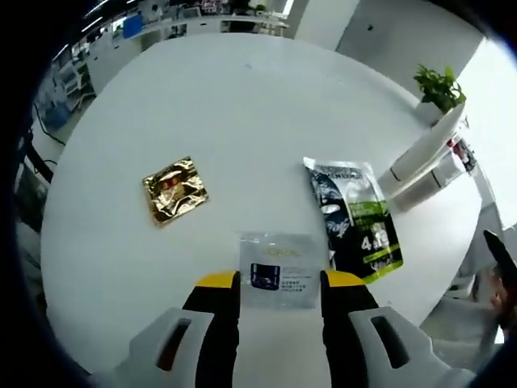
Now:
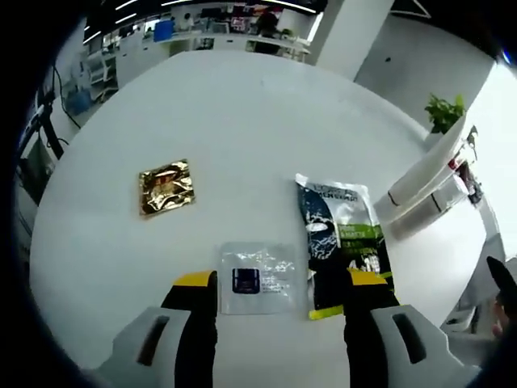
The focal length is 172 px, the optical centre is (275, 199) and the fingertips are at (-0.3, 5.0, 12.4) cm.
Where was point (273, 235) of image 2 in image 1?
[290, 221]
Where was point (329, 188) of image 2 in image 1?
[336, 169]
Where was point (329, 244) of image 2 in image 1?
[343, 223]
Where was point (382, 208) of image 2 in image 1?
[385, 183]
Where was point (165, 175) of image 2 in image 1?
[170, 178]
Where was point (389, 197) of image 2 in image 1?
[392, 173]
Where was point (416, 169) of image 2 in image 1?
[417, 148]
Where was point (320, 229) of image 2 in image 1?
[333, 210]
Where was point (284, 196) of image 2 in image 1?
[295, 181]
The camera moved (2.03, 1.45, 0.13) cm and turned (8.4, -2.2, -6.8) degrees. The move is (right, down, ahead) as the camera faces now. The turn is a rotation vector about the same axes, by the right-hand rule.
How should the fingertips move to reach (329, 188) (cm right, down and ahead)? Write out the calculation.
Match in image 1: (336, 169)
Lens distortion: too large to triangulate
Depth ≈ 20.8 cm
Right of the camera ≈ 6.9 cm
Down from the camera ≈ -1.3 cm
Offset = (right, down, depth) - fingertips = (6.9, -1.3, 20.8) - (-0.3, 5.0, 12.4) = (7.2, -6.3, 8.4) cm
Between the fingers? no
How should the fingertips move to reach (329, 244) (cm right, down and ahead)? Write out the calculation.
Match in image 1: (343, 223)
Lens distortion: too large to triangulate
Depth ≈ 16.3 cm
Right of the camera ≈ 5.4 cm
Down from the camera ≈ 4.6 cm
Offset = (right, down, depth) - fingertips = (5.4, 4.6, 16.3) - (-0.3, 5.0, 12.4) = (5.7, -0.4, 3.9) cm
Between the fingers? no
